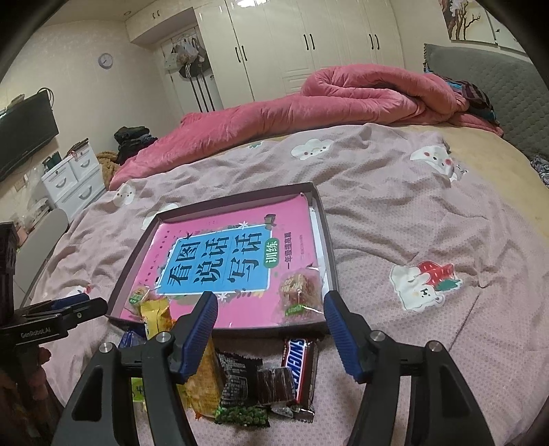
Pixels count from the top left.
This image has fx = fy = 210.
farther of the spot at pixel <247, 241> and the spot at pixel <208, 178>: the spot at pixel <208, 178>
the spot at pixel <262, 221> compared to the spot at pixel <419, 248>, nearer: the spot at pixel <419, 248>
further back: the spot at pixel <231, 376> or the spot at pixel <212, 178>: the spot at pixel <212, 178>
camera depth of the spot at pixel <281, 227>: 297 mm
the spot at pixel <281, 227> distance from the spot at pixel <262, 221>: 36 mm
